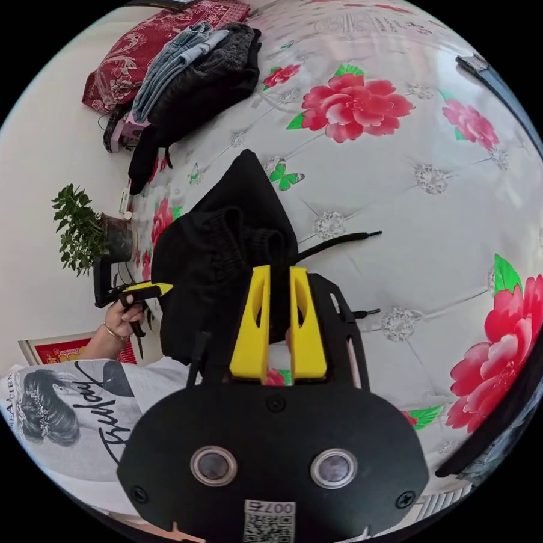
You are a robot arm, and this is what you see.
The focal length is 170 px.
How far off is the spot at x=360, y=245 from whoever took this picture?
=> It's about 7.2 inches away.
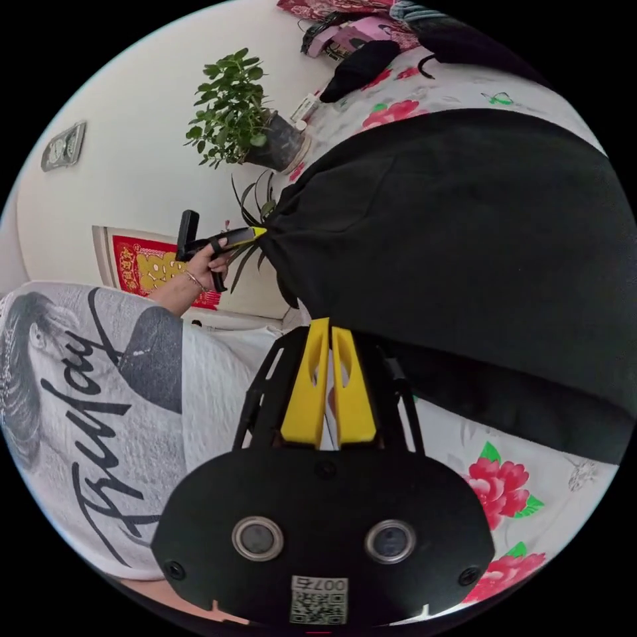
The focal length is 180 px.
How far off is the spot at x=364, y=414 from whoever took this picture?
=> It's about 2.6 inches away.
